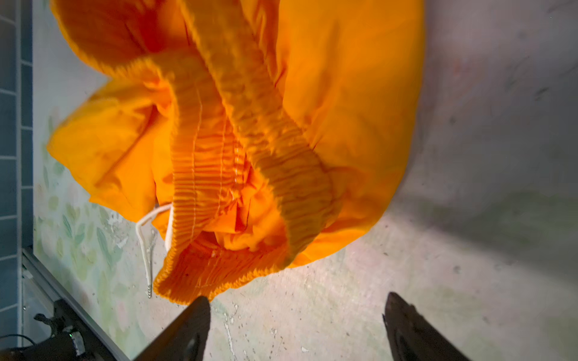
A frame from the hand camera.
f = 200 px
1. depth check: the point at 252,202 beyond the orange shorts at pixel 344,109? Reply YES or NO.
YES
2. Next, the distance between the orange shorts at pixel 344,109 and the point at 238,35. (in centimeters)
It comes to 7.6 centimeters.
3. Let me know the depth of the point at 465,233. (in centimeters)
Around 12.6 centimeters.
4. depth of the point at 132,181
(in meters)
I'd say 0.201 meters.
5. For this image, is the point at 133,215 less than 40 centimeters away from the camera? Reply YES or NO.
YES
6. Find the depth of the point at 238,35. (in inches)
Maybe 4.8 inches.
